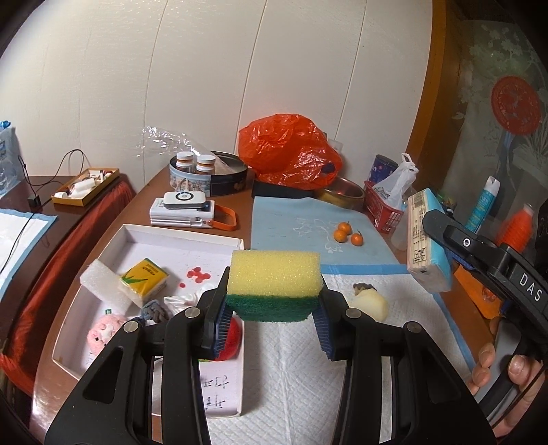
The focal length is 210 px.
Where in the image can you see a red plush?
(233, 337)

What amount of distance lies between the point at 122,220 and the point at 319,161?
542 millimetres

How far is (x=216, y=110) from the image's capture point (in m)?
0.684

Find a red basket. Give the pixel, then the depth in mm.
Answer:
(383, 208), 574 mm

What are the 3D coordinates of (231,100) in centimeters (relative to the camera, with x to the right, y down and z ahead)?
(-14.6, -45.1, 67.0)

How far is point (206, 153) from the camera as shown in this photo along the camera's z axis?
0.634m

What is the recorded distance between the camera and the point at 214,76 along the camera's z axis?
609 mm

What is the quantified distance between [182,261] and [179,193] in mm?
172

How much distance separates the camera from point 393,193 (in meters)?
0.587

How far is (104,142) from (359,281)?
1.069 metres

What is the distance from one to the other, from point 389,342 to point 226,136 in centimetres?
81.2

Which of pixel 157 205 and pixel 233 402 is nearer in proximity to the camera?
pixel 233 402

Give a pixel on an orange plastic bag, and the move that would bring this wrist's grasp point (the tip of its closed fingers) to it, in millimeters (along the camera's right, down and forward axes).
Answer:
[287,154], offset (47, -235, 451)

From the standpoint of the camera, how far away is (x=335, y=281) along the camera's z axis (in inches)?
15.74

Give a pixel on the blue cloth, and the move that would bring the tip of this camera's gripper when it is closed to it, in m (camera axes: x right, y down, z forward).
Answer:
[291, 223], offset (0.053, -0.037, 0.421)

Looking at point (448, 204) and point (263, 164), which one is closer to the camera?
point (263, 164)

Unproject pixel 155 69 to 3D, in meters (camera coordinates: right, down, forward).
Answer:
(-0.438, -0.585, 0.546)

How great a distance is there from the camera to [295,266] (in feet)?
0.293

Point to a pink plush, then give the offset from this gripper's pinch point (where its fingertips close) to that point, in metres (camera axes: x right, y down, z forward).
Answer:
(104, 330), offset (-0.204, 0.095, 0.041)

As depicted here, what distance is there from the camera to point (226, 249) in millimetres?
393

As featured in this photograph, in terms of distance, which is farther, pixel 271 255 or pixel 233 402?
pixel 233 402

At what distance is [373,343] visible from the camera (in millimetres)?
57

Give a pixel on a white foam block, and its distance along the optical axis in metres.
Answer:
(102, 285), 0.224 metres
